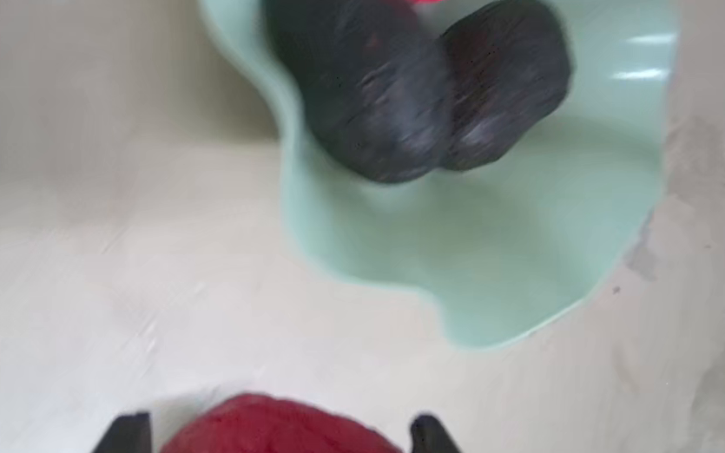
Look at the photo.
the spot at (720, 161) camera depth (m) = 0.44
the spot at (113, 236) camera depth (m) = 0.20
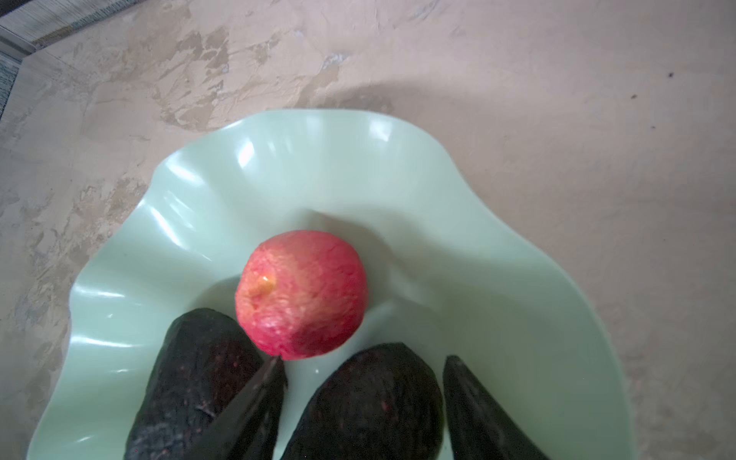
the spot at (109, 329) camera depth (m) = 0.14
the spot at (629, 375) camera depth (m) = 0.11
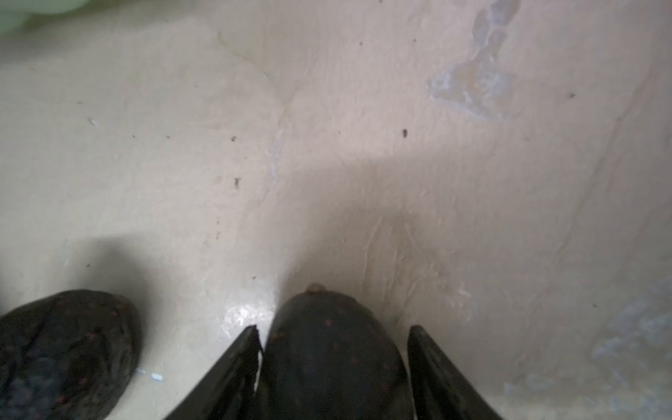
the spot at (329, 75) camera depth (m) = 0.10
the spot at (163, 138) camera depth (m) = 0.11
